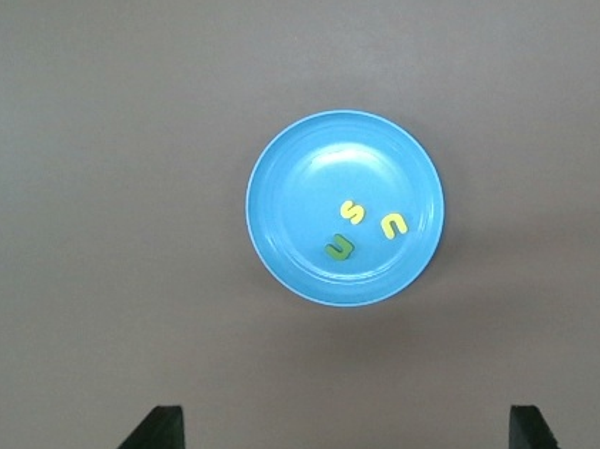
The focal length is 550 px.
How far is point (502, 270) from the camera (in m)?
0.579
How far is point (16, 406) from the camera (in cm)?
61.8
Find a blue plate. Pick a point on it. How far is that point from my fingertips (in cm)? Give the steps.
Where the fingertips would meet: pixel (349, 417), depth ≈ 16.4 cm
Blue plate: pixel (345, 213), depth ≈ 56.7 cm
Ahead = object depth - fingertip depth = 56.7 - 16.4 = 40.3 cm
Right of the fingertips ≈ -2.9 cm
Down from the fingertips ≈ -5.8 cm
Total distance = √(ahead² + right² + down²) = √(40.3² + (-2.9)² + (-5.8)²) = 40.8 cm
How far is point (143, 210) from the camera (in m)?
0.584
